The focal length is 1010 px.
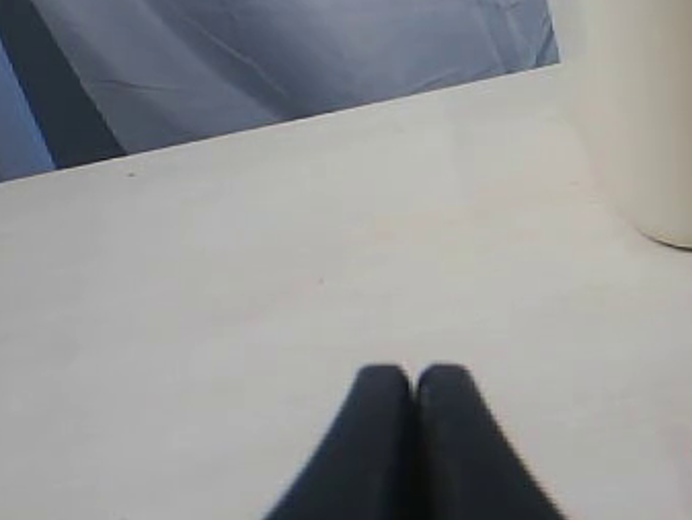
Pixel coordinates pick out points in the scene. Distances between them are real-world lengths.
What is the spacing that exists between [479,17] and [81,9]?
0.364m

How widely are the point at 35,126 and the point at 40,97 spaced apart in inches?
1.50

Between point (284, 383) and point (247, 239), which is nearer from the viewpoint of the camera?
point (284, 383)

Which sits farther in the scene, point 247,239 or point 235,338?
point 247,239

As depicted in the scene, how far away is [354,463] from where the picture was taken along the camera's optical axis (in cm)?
9.3

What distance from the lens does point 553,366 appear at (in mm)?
426

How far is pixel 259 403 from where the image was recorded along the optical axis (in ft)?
1.489

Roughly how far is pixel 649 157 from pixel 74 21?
64.3cm

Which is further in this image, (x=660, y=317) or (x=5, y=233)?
(x=5, y=233)

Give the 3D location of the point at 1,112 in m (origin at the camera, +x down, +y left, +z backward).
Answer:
(-0.151, 0.349, -1.045)

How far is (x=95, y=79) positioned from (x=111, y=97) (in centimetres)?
2.3

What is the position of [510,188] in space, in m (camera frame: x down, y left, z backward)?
(-0.040, -0.091, -0.557)

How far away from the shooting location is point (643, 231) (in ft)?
1.574

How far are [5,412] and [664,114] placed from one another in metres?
0.330

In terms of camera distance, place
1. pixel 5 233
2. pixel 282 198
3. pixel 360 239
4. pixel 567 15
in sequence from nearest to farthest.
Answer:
pixel 567 15 < pixel 360 239 < pixel 282 198 < pixel 5 233

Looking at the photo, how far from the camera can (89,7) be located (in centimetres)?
91.3

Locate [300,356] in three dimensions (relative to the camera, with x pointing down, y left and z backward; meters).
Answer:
(0.044, 0.021, -0.475)

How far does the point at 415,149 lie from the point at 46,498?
0.982ft

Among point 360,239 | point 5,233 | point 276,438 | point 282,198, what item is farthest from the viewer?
point 5,233

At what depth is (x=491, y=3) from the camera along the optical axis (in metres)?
0.811

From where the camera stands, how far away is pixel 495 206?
54.4 cm

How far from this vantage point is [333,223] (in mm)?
570

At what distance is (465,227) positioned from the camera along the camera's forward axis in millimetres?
533
